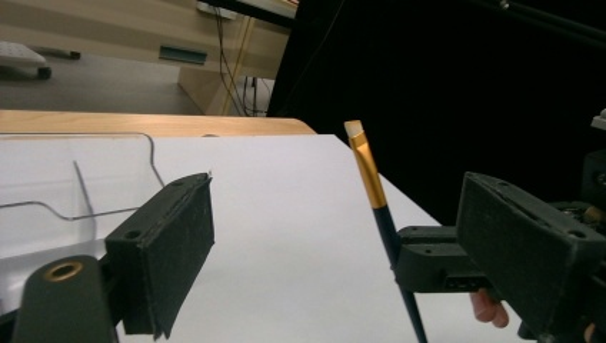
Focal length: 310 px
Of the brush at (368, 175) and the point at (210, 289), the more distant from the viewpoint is the point at (210, 289).
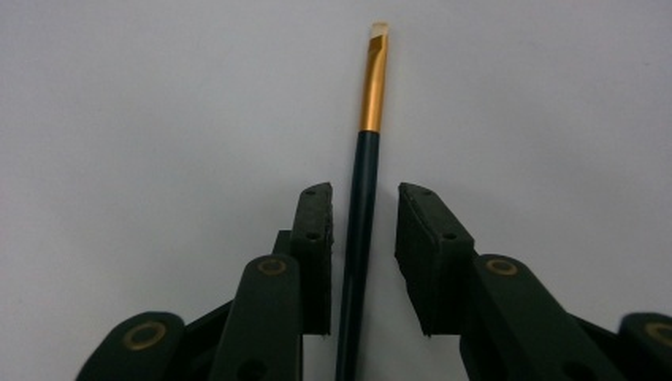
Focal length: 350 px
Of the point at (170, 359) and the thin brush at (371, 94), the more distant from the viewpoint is the thin brush at (371, 94).
